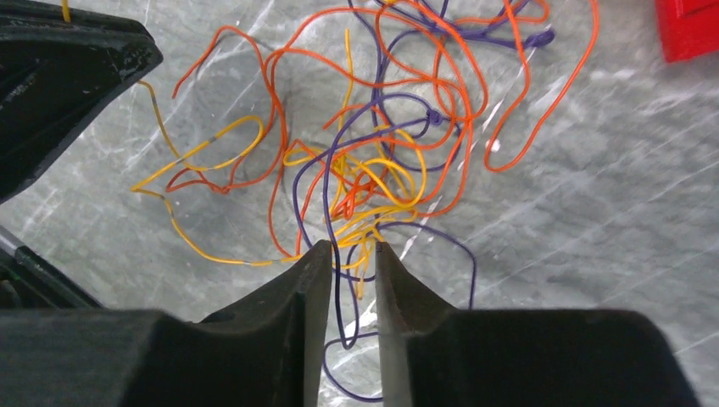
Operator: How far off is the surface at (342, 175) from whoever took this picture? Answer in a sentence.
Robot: That's 21.4 cm.
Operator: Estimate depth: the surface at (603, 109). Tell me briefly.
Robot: Estimated at 17.5 cm.
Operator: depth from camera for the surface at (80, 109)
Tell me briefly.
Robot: Around 13.7 cm.
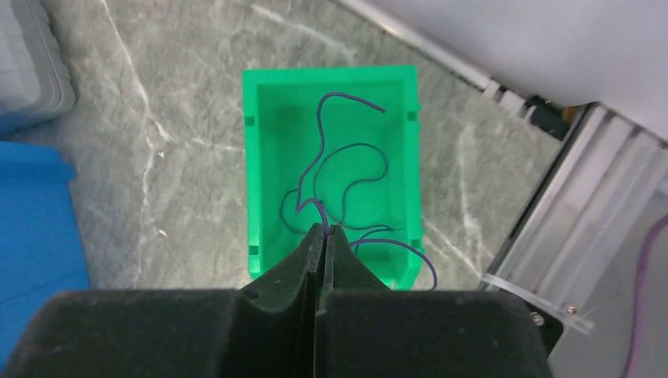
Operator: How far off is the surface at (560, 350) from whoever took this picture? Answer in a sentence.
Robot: That's 32.9 cm.
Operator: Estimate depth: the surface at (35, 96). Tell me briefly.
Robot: Estimated at 26.3 cm.
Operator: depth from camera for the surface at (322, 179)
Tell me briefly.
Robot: Around 31.3 cm.
